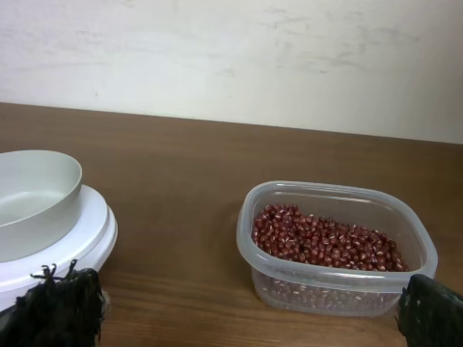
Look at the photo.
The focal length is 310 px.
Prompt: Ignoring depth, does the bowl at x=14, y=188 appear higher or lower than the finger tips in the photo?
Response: higher

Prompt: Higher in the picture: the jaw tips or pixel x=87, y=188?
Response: pixel x=87, y=188

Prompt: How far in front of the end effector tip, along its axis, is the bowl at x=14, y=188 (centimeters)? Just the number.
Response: 20.4

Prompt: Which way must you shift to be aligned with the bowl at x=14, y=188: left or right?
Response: left

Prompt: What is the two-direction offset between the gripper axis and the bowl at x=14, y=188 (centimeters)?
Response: 24.4 left, 7.3 down

